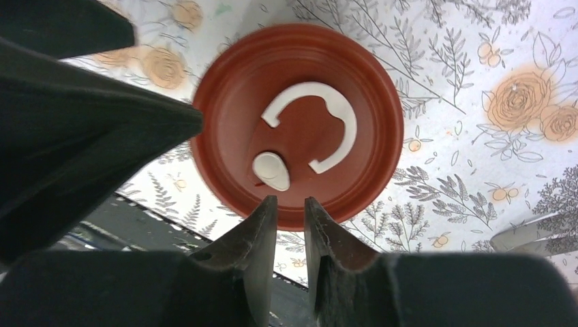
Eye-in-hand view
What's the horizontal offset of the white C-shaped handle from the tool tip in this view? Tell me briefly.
Best guess: 1.0 inches right.
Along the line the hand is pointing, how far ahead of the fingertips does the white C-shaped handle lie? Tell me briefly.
Around 1.4 inches to go.
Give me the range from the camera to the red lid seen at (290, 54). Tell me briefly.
Roughly 5.5 inches from the viewpoint.
